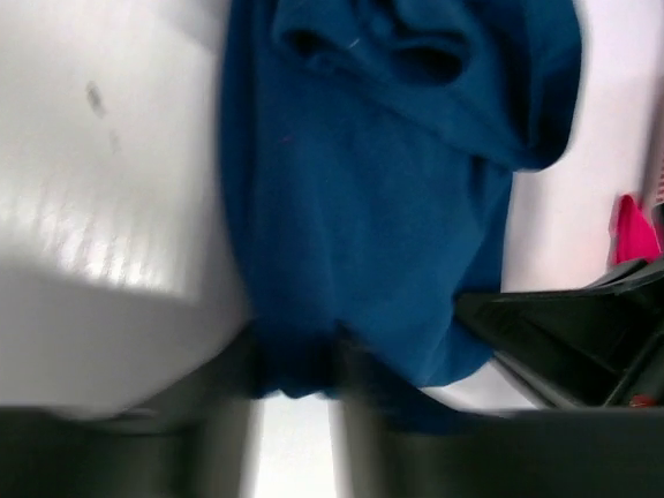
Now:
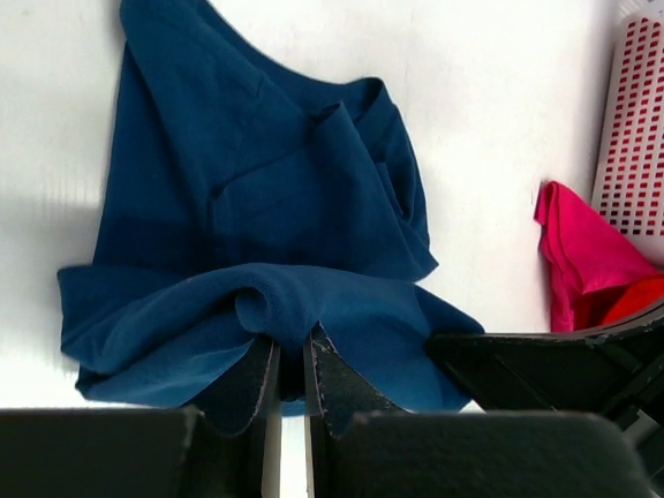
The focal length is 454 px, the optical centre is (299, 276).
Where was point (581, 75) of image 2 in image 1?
[643, 105]
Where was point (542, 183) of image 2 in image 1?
[616, 195]
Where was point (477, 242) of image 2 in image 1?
[582, 230]
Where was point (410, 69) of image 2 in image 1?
hidden
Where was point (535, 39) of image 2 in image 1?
[627, 51]
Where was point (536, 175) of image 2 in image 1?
[614, 184]
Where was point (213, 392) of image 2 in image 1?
on the gripper
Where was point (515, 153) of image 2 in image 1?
[607, 154]
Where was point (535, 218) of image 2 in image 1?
[611, 227]
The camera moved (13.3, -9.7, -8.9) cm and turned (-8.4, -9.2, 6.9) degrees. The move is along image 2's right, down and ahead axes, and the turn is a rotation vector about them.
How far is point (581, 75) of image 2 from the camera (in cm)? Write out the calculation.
Same point in image 1: (643, 105)
Lens distortion: small
With the camera's turn undone = (643, 105) rotated by (8.4, 9.2, -6.9) degrees = (779, -69)
Parallax in x = 779 - 581 = 198 px
Pixels from centre = 779 - 299 = 480 px
Depth = (focal length · move right - pixels from centre · move ahead) / parallax = (454 · 13.3 - 480 · (-8.9)) / 198 = (6038.2 - (-4272)) / 198 = 10310.2 / 198 = 52.1 cm
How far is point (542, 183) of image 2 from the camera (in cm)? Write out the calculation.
Same point in image 1: (616, 195)
Lens distortion: small
With the camera's turn undone = (616, 195) rotated by (8.4, 9.2, -6.9) degrees = (740, 56)
Parallax in x = 740 - 542 = 198 px
Pixels from centre = 740 - 299 = 441 px
Depth = (focal length · move right - pixels from centre · move ahead) / parallax = (454 · 13.3 - 441 · (-8.9)) / 198 = (6038.2 - (-3924.9)) / 198 = 9963.1 / 198 = 50.3 cm
